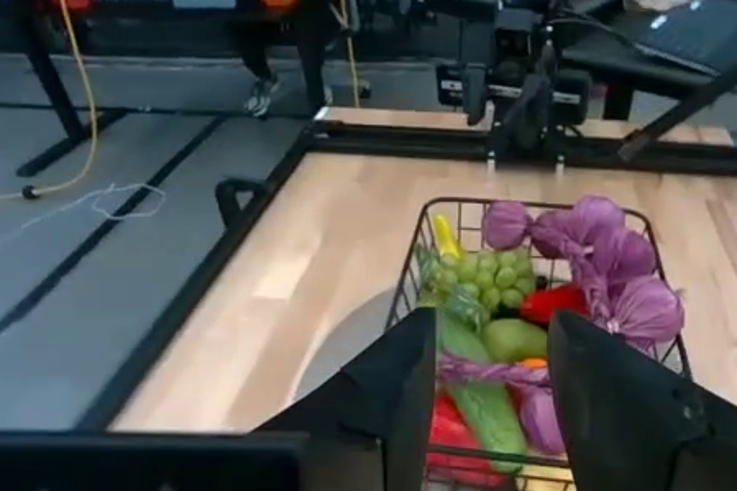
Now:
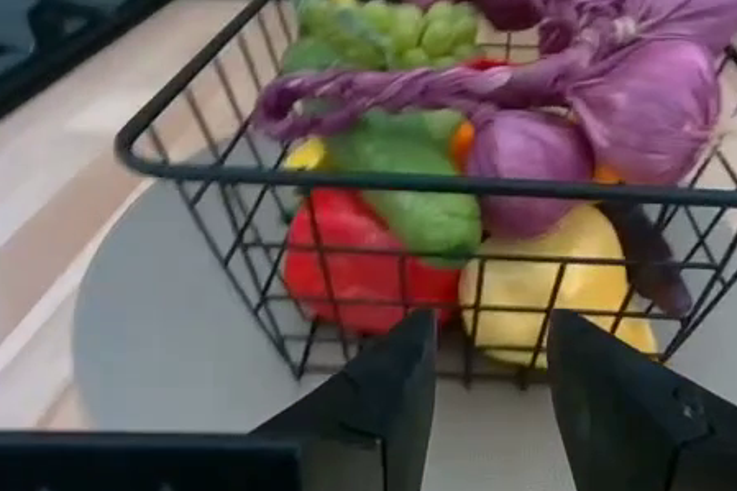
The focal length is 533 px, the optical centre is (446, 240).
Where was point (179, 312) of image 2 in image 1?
hidden
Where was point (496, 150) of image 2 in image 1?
[535, 415]
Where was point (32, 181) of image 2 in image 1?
[243, 346]
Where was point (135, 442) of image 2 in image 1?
on the gripper
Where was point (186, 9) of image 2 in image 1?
[314, 167]
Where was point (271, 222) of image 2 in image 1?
hidden
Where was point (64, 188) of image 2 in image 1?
[264, 352]
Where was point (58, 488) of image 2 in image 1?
on the gripper
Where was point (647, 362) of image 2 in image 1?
on the gripper
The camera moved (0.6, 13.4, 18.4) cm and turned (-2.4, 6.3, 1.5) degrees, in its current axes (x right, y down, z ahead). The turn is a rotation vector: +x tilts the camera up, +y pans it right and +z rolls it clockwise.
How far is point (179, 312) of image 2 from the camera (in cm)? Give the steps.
Same point in image 1: hidden, so can't triangulate
Depth ≈ 26.4 cm
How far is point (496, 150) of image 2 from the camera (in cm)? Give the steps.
Same point in image 1: (535, 415)
Lens distortion: small
Corrected for the turn = (535, 415) rotated by (2.4, -6.3, -1.5) degrees = (479, 387)
Parallax in y = 387 - 150 = 237 px
Pixels from centre = 387 - 240 = 147 px
Depth = (focal length · move down - pixels from centre · move ahead) / parallax = (533 · 13.4 - 147 · 18.4) / 237 = (7142.2 - 2704.8) / 237 = 4437.4 / 237 = 18.7 cm
